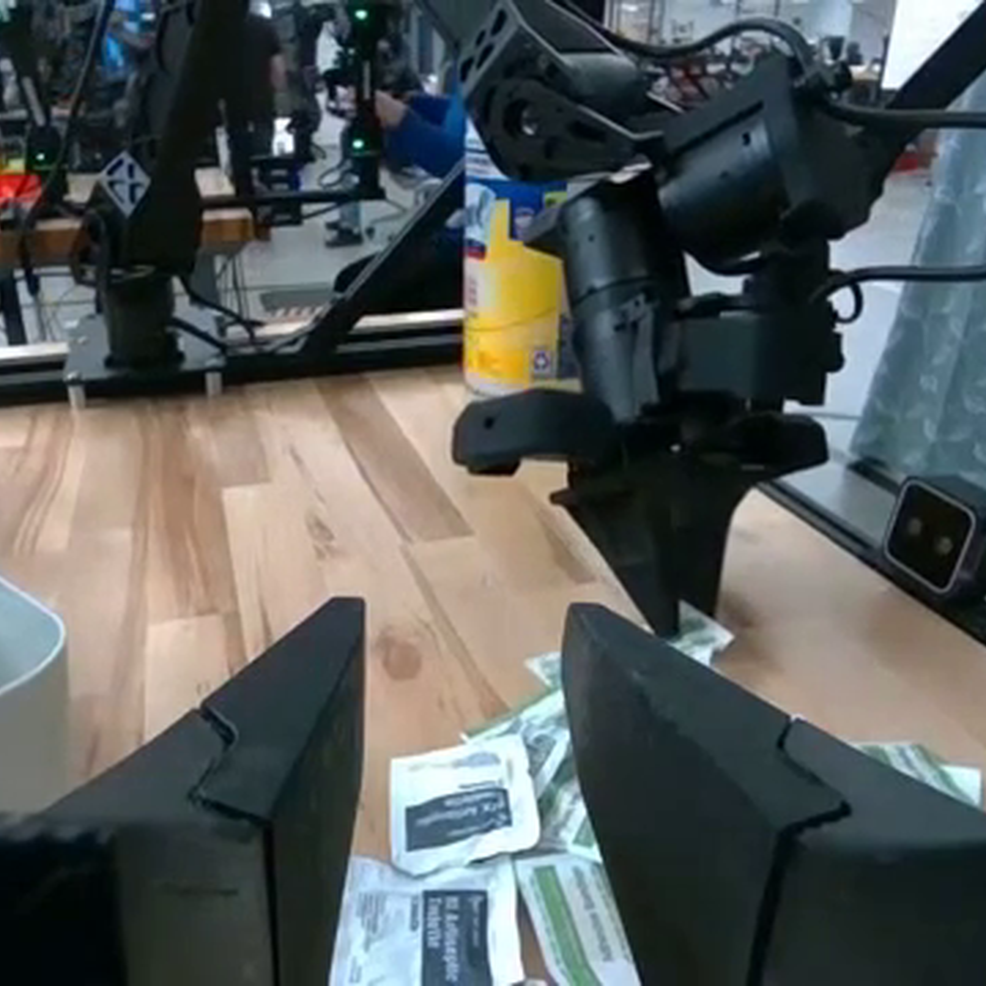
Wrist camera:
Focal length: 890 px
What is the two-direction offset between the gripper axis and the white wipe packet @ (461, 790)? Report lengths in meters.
0.011 m to the right; 0.138 m down.

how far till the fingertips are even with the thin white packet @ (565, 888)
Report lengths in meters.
~0.112 m.

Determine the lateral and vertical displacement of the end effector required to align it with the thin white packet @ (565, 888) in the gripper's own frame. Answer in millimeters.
39 mm to the right; 141 mm down.

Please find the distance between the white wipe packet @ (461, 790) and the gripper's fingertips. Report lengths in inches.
~8.1 in.

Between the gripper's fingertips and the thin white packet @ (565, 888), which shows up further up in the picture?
The gripper's fingertips.

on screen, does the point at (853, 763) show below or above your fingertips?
Below.

